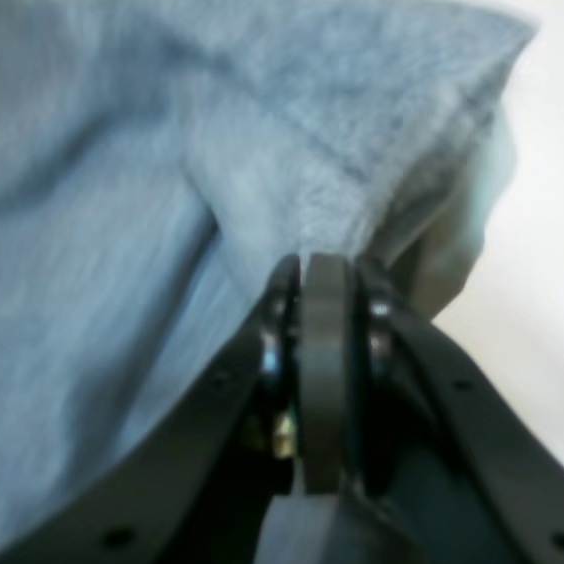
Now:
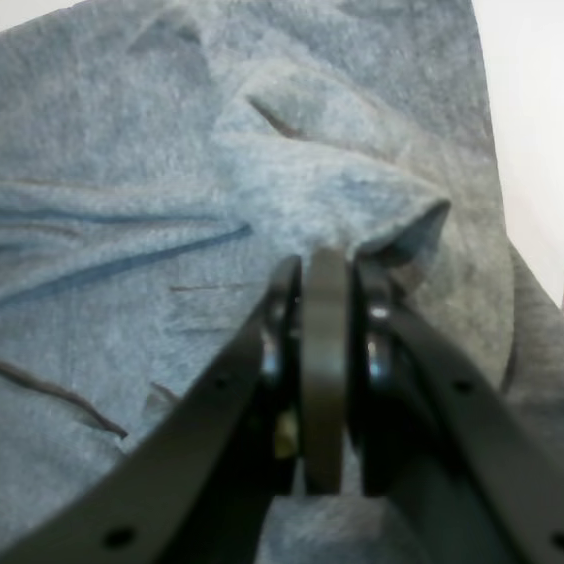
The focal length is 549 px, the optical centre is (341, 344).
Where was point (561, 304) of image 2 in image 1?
hidden
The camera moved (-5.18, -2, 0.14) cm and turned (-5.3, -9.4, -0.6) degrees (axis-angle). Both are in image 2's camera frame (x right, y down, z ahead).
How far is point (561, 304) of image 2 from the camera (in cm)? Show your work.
In image 1: hidden, so can't triangulate
Depth ≈ 20.5 cm
